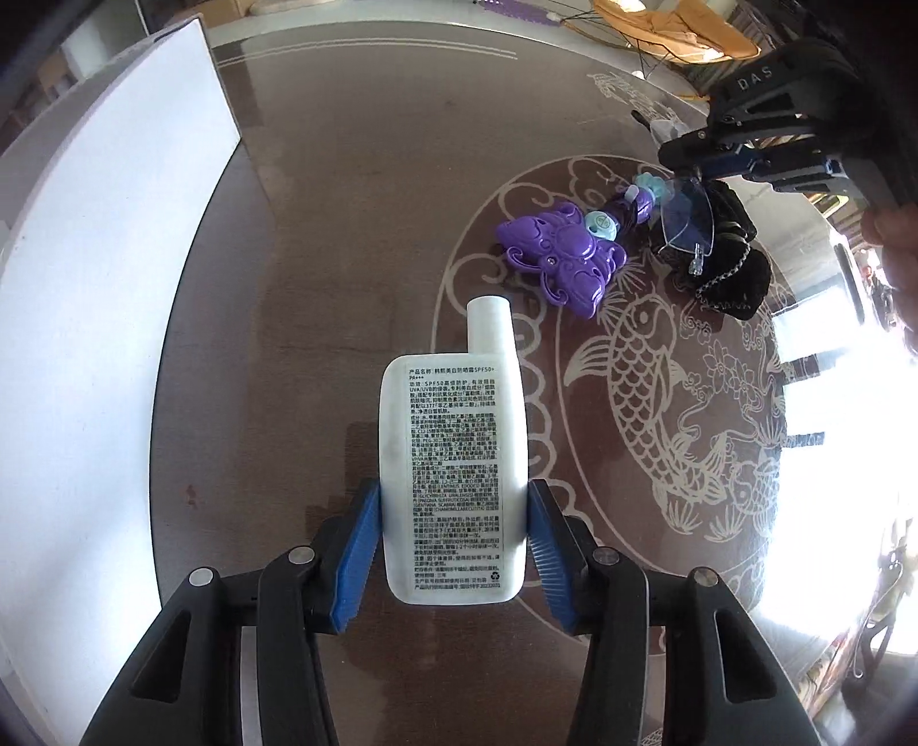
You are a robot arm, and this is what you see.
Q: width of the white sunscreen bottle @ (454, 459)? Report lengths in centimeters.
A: 4.8 cm
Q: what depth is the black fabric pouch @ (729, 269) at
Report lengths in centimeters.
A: 15.6 cm
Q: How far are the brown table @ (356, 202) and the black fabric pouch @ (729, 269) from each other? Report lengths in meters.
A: 0.221 m
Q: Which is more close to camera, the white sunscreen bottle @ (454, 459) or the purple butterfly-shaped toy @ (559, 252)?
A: the white sunscreen bottle
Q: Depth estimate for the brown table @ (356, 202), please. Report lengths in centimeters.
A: 15.6 cm
